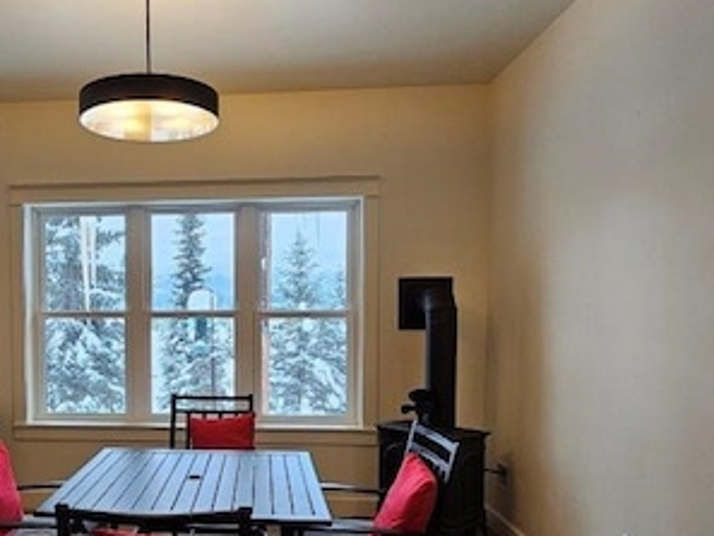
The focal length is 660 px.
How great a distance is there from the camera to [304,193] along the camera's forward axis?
4.16 meters

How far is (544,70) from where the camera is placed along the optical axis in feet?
12.0

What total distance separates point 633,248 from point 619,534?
1.11m

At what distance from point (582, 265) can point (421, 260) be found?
1.20 meters

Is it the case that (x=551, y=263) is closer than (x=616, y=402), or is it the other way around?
(x=616, y=402)

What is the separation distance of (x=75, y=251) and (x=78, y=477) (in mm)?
2138

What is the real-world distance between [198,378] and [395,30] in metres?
2.31

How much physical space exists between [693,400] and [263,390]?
244 cm

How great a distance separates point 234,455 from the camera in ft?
9.38

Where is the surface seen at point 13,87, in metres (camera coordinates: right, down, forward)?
(-2.06, -1.09, 3.68)

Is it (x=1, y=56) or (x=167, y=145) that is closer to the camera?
(x=1, y=56)

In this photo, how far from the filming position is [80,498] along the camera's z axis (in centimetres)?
204

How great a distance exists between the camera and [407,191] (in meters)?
4.27

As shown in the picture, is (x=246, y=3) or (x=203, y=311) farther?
(x=203, y=311)

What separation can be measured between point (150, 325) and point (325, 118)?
170 centimetres

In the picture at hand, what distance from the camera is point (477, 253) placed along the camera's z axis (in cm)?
432

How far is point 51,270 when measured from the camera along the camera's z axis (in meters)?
4.06

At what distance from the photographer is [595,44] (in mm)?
3173

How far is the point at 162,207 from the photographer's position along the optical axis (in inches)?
164

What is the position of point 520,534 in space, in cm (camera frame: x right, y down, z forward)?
(82, 144, 369)

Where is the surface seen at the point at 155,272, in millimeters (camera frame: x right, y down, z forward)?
(-1341, 30, 4149)

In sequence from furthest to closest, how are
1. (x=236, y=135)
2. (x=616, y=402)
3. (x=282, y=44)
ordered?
1. (x=236, y=135)
2. (x=282, y=44)
3. (x=616, y=402)

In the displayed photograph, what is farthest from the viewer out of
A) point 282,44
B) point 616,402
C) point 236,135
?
point 236,135
